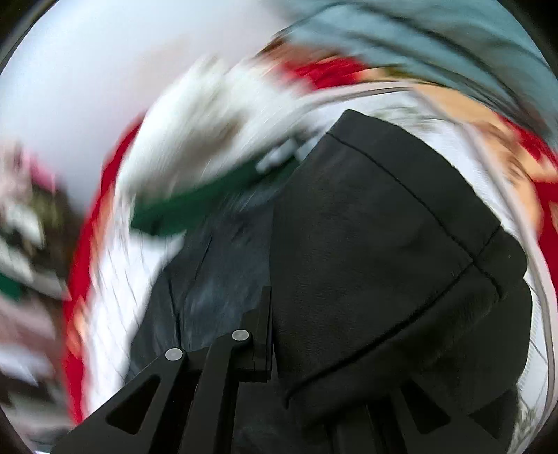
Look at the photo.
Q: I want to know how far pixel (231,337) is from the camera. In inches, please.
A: 2.8
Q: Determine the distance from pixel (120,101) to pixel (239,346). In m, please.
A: 1.230
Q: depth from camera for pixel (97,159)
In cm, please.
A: 93.7
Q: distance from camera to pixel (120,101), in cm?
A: 71.7
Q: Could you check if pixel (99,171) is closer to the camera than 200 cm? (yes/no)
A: Yes
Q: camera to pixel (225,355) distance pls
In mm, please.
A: 61
